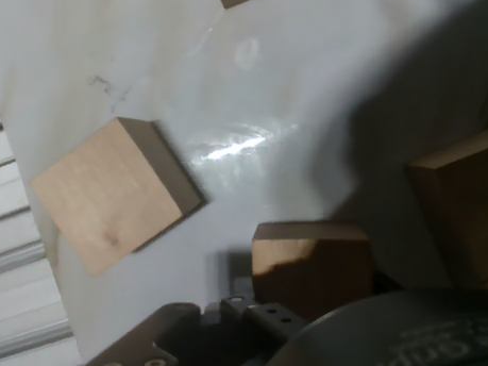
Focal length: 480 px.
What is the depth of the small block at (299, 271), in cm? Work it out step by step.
Actual span ~ 4.6 cm
Edges: (252, 271), (374, 271)
Span in pixels = 374 - 252 = 122 px
Depth = focal length * actual span / span in pixels = 480 * 4.6 / 122 = 18.1 cm
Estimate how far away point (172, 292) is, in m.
0.25
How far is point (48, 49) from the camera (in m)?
0.25
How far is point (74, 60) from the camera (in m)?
0.25
